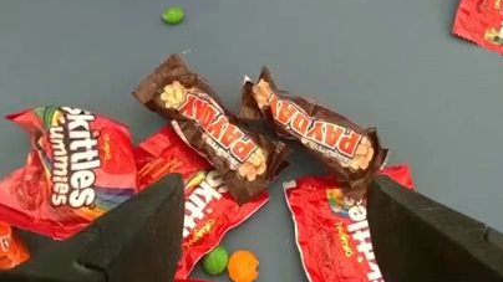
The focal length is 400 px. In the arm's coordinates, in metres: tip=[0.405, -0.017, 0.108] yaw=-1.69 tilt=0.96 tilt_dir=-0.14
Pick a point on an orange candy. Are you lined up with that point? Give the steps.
Orange candy: pixel (243, 262)
Where the gripper would land, going straight down: (257, 281)
Error right in the picture ≈ -0.008 m
Error up in the picture ≈ 0.008 m
Picture right, in the arm's axes = (cos(yaw), sin(yaw)) = (cos(-1.69), sin(-1.69)) = (-0.119, -0.993)
Picture up, in the arm's axes = (-sin(yaw), cos(yaw)) = (0.993, -0.119)
Move = error right × picture right + error up × picture up = -0.008 × (-0.119, -0.993) + 0.008 × (0.993, -0.119) = (0.009, 0.007) m
New position = tip + move = (0.405, -0.017) + (0.009, 0.007) = (0.414, -0.010) m
Distance to move = √(0.009² + 0.007²) = 0.011 m
Lined up (within 0.02 m)? 0.011 < 0.02, so yes
